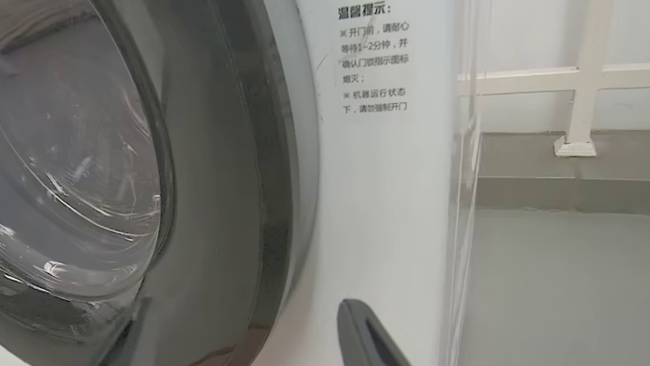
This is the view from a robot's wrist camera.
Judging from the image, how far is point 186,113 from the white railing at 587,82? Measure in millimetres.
972 mm

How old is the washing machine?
Can't tell from the photo.

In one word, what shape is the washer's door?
Round

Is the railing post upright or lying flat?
Upright.

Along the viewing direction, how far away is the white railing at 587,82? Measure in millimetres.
999 mm

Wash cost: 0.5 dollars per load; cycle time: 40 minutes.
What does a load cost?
A load costs 0.5 dollars.

